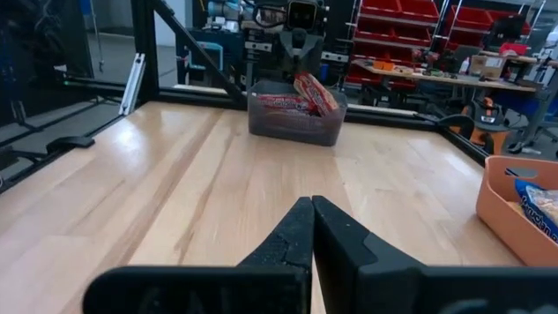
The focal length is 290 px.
- What's the distance from my viewpoint to the surface at x=281, y=233? Use mm.
- 73 millimeters
- How far is it from the surface at x=52, y=167 over to the surface at x=281, y=233? Use mm.
- 434 millimeters
- Checking: how far is the surface at x=241, y=113 from my camera right now? Use mm.
- 675 millimeters
- How far does the surface at x=375, y=186 lie from the point of view of this shot? Use mm.
- 433 millimeters
- What distance is the surface at x=266, y=84 from the camera at? Use mm.
- 588 millimeters
- The surface at x=52, y=167 — depth? Use mm.
- 381 millimeters
- Which one is more distant from the lens: the surface at x=329, y=93 or the surface at x=283, y=195?
- the surface at x=329, y=93
